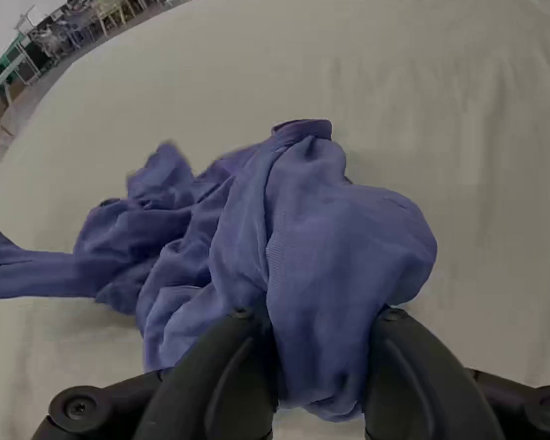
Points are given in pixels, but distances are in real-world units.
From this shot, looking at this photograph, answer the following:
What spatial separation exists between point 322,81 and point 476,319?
0.986 feet

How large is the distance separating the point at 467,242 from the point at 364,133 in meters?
0.14

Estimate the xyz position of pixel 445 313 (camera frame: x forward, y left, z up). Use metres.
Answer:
(0.160, -0.111, -0.066)

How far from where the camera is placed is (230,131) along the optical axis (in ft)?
1.04

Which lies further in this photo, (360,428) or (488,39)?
(488,39)

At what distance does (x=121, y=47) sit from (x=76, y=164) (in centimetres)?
65.1

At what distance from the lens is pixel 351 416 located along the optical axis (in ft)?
0.41

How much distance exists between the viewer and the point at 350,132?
0.847 ft

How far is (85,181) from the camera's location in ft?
1.26

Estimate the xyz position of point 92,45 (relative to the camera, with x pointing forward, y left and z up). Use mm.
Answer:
(3925, 3585, 3057)

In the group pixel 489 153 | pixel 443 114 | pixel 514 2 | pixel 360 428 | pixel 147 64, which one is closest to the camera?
pixel 360 428

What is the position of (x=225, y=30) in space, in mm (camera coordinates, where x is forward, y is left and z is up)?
(503, 118, 393)

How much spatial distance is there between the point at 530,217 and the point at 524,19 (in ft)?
1.37

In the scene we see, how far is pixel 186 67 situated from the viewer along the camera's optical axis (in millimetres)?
462

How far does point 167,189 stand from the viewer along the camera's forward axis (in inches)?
11.21

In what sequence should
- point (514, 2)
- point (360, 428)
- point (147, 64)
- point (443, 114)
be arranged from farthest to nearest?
point (147, 64), point (514, 2), point (443, 114), point (360, 428)

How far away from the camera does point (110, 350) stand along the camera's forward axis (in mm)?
232

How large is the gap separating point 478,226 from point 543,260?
61 millimetres

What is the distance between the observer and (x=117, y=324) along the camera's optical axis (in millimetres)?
243

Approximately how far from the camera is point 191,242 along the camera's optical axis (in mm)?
167

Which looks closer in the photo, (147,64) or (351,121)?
(351,121)

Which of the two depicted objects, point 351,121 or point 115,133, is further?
point 115,133

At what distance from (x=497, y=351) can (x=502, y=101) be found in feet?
0.82
